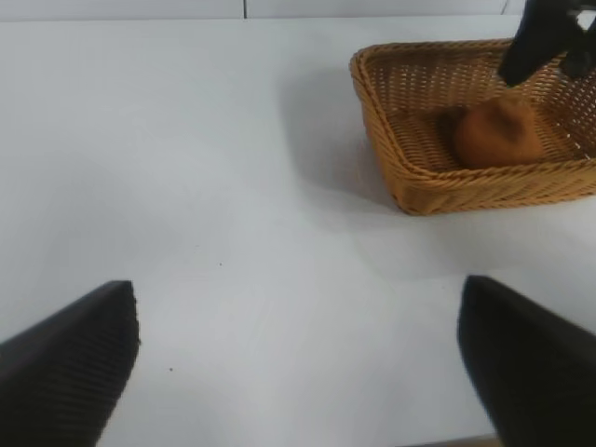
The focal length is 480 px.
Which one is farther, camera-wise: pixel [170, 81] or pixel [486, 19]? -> Pixel [486, 19]
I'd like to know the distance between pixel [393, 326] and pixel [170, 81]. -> Approx. 38.3 centimetres
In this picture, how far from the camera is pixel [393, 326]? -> Approx. 40.2 centimetres
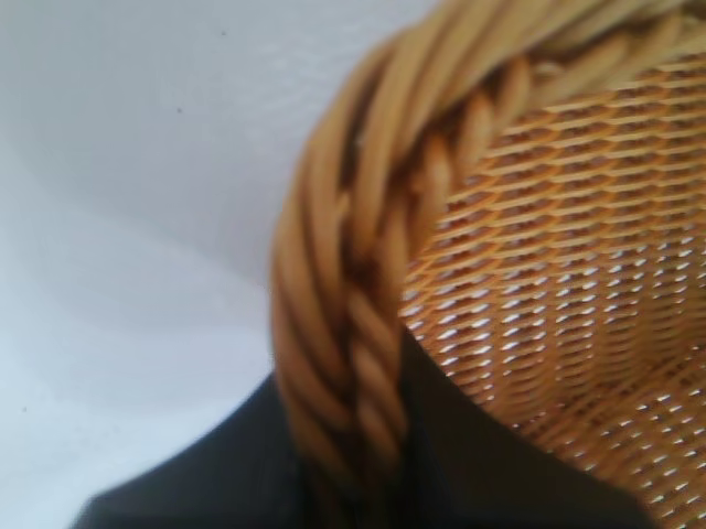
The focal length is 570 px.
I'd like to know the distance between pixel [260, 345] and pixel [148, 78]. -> Approx. 10.6 centimetres
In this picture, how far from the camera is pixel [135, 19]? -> Approx. 17.0 centimetres
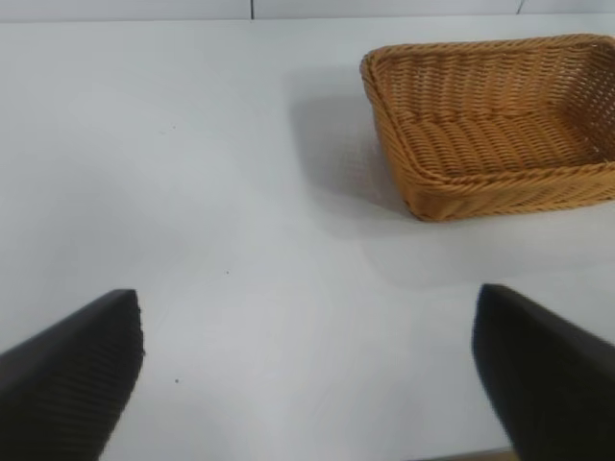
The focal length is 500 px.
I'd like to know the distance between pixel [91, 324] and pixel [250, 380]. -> Approx. 28.8 centimetres
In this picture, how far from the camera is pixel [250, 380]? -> Approx. 36.9 centimetres
